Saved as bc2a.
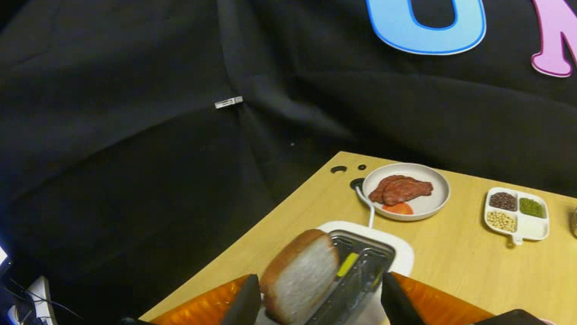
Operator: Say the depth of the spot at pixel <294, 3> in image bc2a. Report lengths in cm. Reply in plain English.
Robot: About 64.6 cm from the camera.
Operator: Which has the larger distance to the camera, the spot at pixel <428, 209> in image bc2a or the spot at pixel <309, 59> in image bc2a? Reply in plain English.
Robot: The farther one is the spot at pixel <309, 59> in image bc2a.
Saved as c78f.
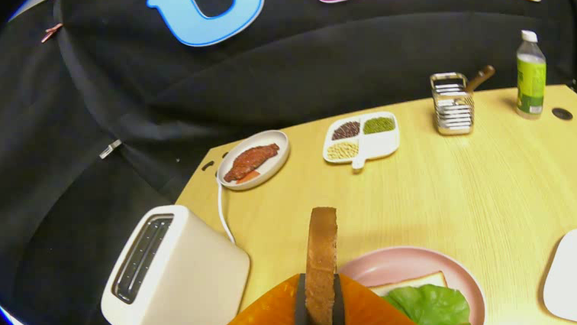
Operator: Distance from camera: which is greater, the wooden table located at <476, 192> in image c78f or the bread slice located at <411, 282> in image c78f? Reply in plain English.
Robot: I'd go with the wooden table.
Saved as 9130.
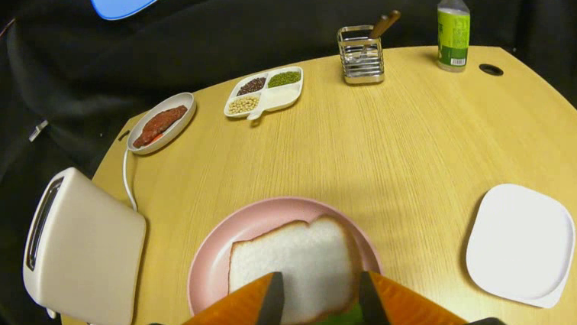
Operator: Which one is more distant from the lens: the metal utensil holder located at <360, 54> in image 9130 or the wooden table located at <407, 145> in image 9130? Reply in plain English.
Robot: It would be the metal utensil holder.
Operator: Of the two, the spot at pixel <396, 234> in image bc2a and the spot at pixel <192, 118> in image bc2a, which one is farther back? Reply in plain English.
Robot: The spot at pixel <192, 118> in image bc2a is the more distant one.
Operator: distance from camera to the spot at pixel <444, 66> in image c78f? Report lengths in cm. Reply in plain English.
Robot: It's about 52.5 cm away.
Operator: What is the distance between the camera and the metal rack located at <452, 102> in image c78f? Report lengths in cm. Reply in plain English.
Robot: Roughly 37.4 cm from the viewpoint.
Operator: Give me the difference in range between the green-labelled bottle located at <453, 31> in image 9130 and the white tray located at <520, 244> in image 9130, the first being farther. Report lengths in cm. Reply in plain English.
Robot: It's 16.9 cm farther away.
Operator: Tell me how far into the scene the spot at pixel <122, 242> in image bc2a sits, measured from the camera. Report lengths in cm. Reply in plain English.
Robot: About 59.8 cm from the camera.
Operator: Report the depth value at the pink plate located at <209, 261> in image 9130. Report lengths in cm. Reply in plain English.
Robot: The depth is 24.3 cm.
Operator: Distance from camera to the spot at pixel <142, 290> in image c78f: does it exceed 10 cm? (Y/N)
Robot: Y
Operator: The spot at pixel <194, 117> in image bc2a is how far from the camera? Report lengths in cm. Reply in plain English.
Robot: Its depth is about 74.4 cm.
